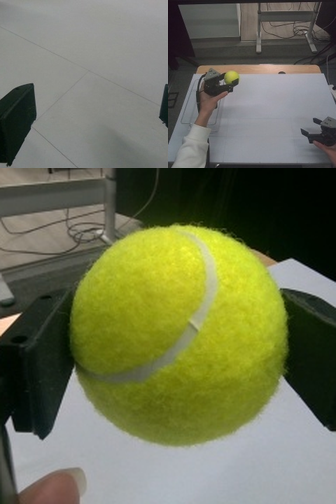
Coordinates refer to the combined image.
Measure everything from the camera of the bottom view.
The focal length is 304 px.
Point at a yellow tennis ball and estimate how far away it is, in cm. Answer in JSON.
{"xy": [179, 332], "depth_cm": 7.9}
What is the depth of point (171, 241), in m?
0.087
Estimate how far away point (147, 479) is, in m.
0.247
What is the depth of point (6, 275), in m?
1.643
